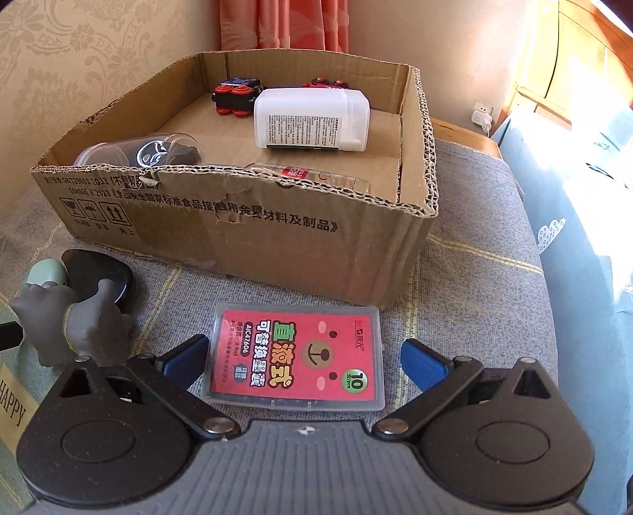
is pixel (427, 231) closer than 6.7 cm to the camera No
is pixel (472, 104) closer than 60 cm to the camera No
is pixel (412, 154) closer than 30 cm to the camera Yes
is pixel (70, 293) closer than 7 cm to the camera No
is pixel (512, 141) closer than 50 cm to the camera No
is pixel (132, 367) closer than 4 cm to the camera No
Is pixel (138, 121) less than 10 cm from the camera? No
